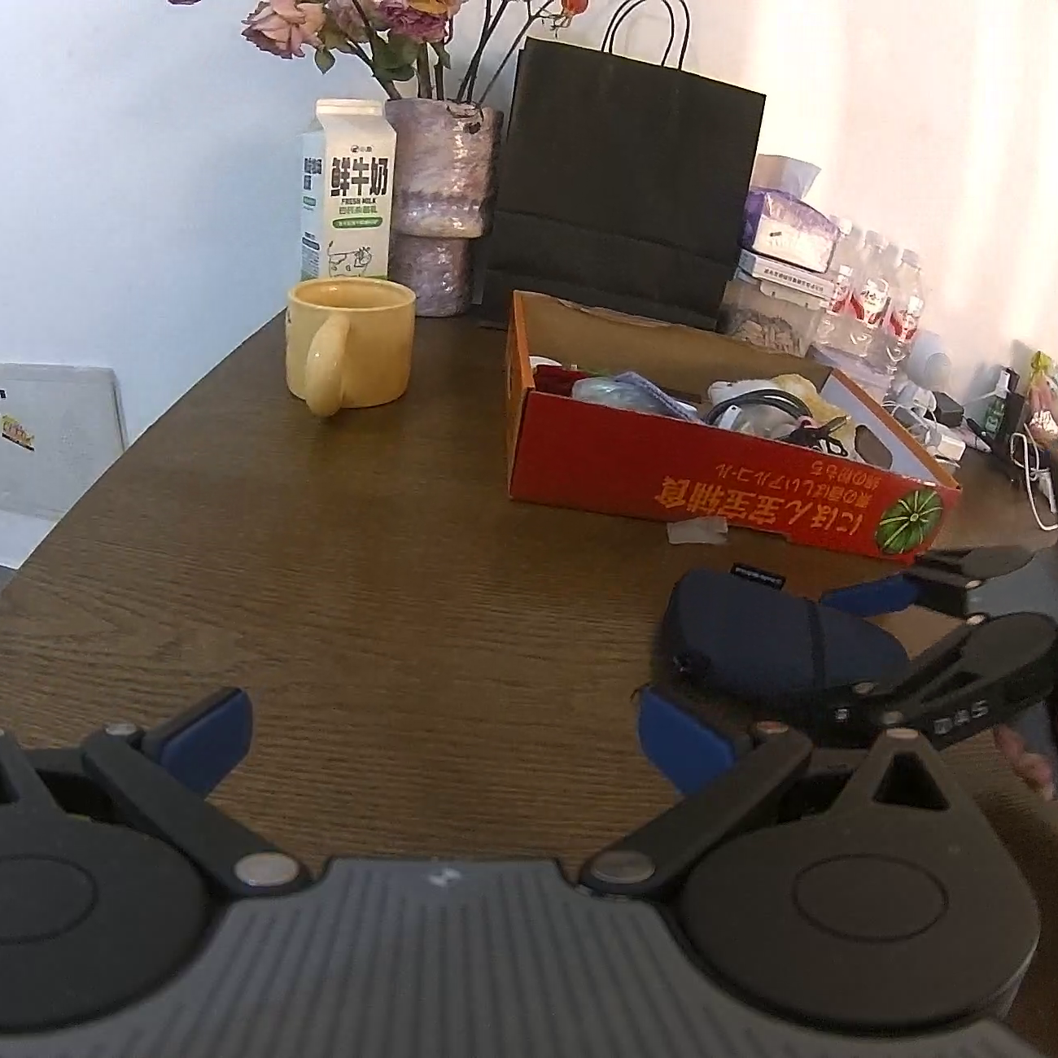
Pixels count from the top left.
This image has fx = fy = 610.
Of the yellow mug and the milk carton, which sits deeper in the scene? Answer: The milk carton.
How wide is the yellow mug from the gripper's point of view? Answer: 92 millimetres.
Please estimate how far the red cardboard box seen at (571, 453) lies from the yellow mug seen at (350, 332). Answer: 176 millimetres.
Report the depth value at the red cardboard box. Answer: 333 millimetres.
